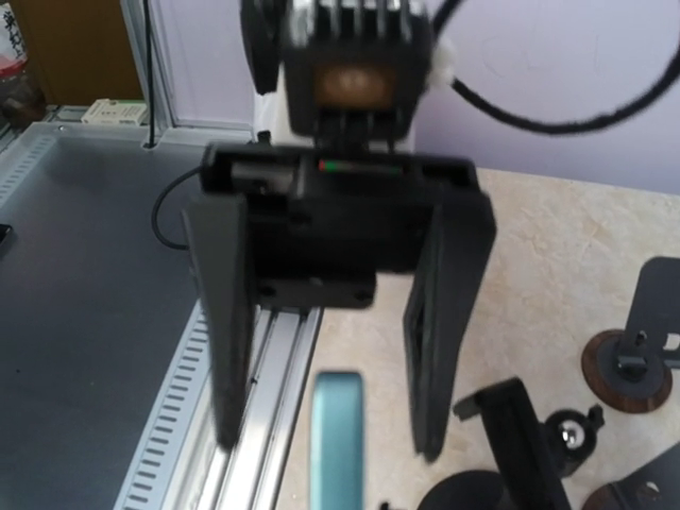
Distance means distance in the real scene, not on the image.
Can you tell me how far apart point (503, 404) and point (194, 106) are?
0.670m

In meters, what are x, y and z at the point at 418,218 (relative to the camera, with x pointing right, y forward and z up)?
(0.028, 0.182, 0.012)

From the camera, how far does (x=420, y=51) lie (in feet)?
0.394

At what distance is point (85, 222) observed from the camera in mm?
639

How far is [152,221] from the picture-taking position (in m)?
0.615

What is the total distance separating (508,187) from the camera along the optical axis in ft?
2.203

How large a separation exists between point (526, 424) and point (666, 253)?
495 mm

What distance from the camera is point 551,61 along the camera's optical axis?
621 mm

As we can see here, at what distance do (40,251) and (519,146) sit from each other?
2.090 feet

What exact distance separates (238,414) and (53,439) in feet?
1.272

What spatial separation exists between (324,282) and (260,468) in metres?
0.283

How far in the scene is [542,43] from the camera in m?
0.607

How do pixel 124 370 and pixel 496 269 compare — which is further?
pixel 496 269

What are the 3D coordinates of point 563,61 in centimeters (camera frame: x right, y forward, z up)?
(28.2, 61.8, 24.0)

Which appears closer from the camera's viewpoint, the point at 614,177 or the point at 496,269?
the point at 496,269

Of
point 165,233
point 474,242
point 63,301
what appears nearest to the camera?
point 474,242

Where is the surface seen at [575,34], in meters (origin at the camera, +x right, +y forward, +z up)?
(0.287, 0.589, 0.264)

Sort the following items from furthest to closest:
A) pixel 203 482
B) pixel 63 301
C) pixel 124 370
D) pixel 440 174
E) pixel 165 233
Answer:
pixel 165 233 → pixel 63 301 → pixel 124 370 → pixel 203 482 → pixel 440 174

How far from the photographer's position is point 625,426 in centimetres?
44.7

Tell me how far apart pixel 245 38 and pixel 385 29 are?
19.9 cm

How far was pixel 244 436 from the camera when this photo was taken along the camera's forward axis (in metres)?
0.452

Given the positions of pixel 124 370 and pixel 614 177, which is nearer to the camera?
pixel 124 370

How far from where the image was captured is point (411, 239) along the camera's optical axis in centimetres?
19.0
